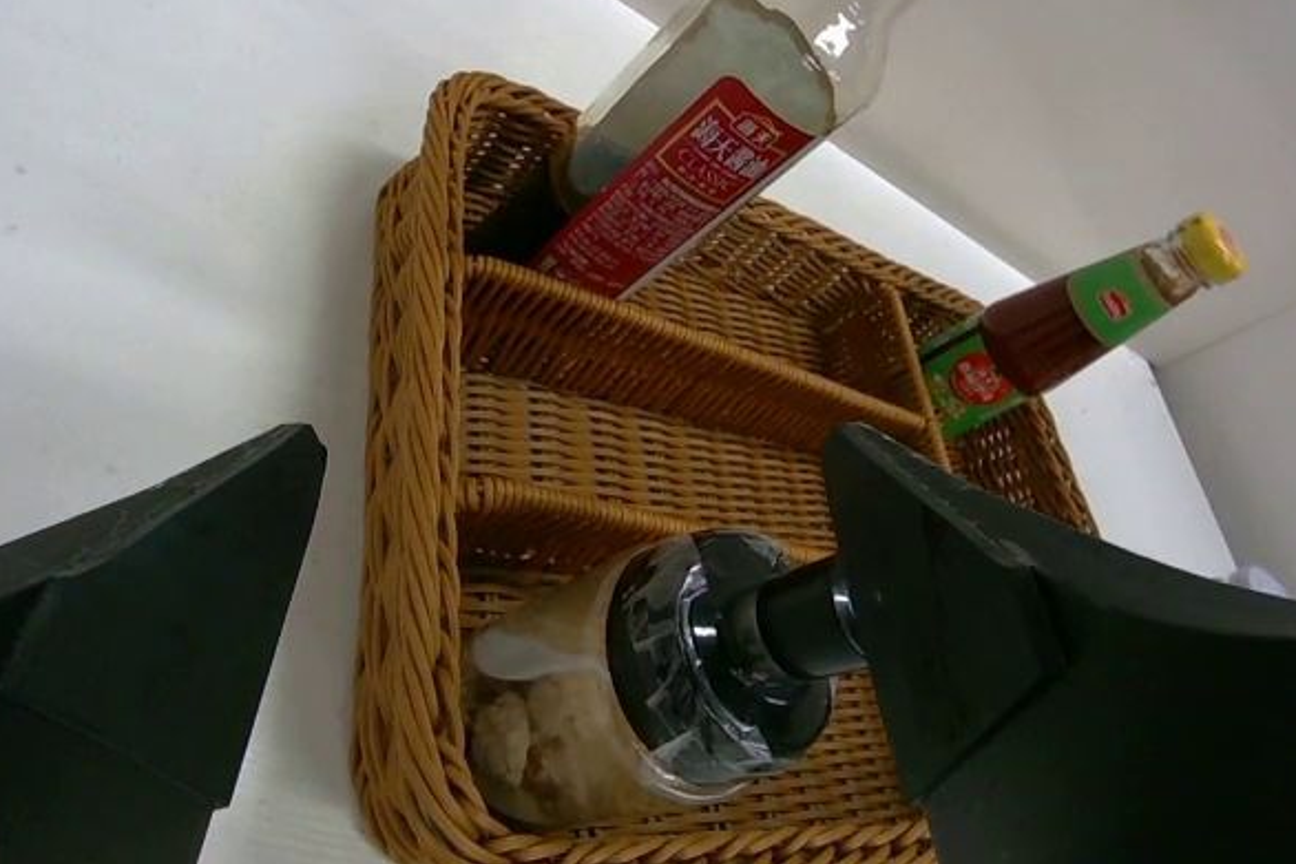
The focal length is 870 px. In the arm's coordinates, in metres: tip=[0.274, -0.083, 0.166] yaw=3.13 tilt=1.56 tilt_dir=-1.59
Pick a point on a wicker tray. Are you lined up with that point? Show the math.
Wicker tray: pixel (556, 425)
Where the gripper would land if lowered vertically: (268, 681)
Offset right in the picture ≈ 0.088 m
Offset up in the picture ≈ 0.116 m
Picture right, in the arm's axes = (cos(yaw), sin(yaw)) = (cos(3.13), sin(3.13)) = (-1.000, 0.012)
Picture up, in the arm's axes = (-sin(yaw), cos(yaw)) = (-0.012, -1.000)
Move = offset right × picture right + offset up × picture up = 0.088 × (-1.000, 0.012) + 0.116 × (-0.012, -1.000) = (-0.089, -0.115) m
Goal = tip + move = (0.274, -0.083) + (-0.089, -0.115) = (0.185, -0.198) m
Distance to move = √((-0.089)² + (-0.115)²) = 0.145 m
Lined up (within 0.02 m)? 0.145 ≥ 0.02, so no
